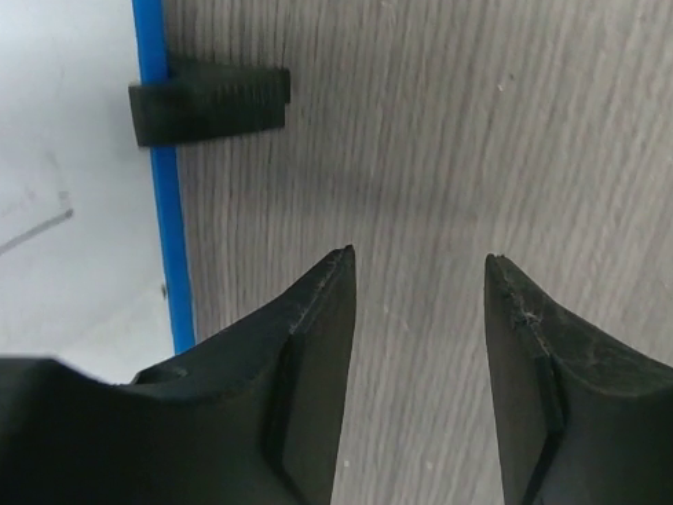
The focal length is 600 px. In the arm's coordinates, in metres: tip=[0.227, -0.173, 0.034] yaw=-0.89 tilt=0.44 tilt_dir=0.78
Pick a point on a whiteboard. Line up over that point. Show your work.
Whiteboard: at (4, 238)
Going straight down, the gripper lands at: (422, 225)
Gap right in the image ~ -0.080 m
Gap up in the image ~ 0.022 m (measured in the arm's xy plane; from this camera angle, the point appears below the landing spot)
Image right, in the arm's axes = (cos(yaw), sin(yaw)) = (cos(-0.89), sin(-0.89)) = (0.629, -0.777)
Image up, in the arm's axes = (-sin(yaw), cos(yaw)) = (0.777, 0.629)
Move = gap right * image right + gap up * image up = -0.080 * (0.629, -0.777) + 0.022 * (0.777, 0.629) = (-0.033, 0.076) m
Goal = tip + move = (0.227, -0.173) + (-0.033, 0.076) = (0.194, -0.097) m
Distance to move = sqrt((-0.033)**2 + 0.076**2) = 0.083 m
Lined up before moving (within 0.02 m)? 0.083 >= 0.02, so no
